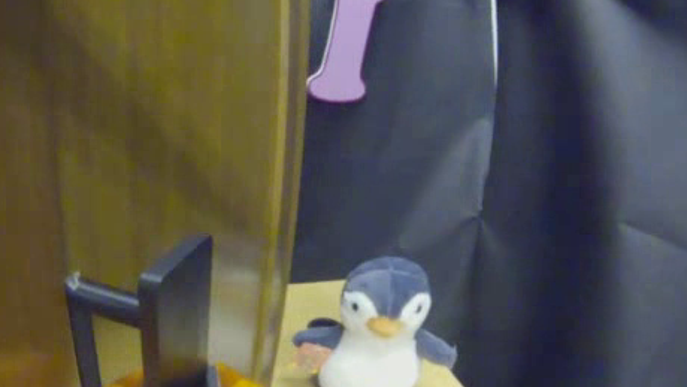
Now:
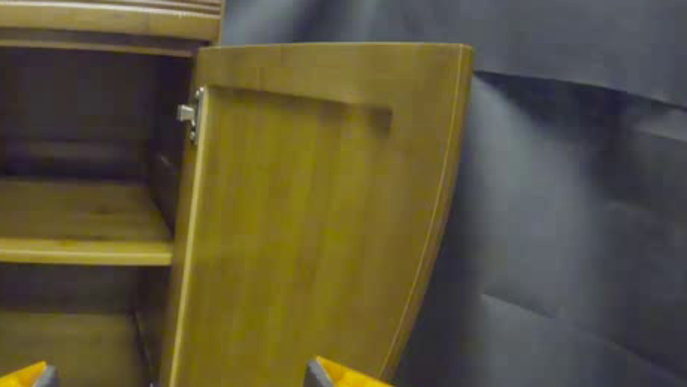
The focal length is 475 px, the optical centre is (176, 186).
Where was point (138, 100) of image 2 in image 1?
hidden
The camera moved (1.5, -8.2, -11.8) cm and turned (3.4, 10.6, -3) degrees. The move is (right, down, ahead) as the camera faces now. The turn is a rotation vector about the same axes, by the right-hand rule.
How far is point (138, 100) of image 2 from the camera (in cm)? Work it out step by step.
Match in image 1: hidden, so can't triangulate
Depth by eye ~ 78.1 cm
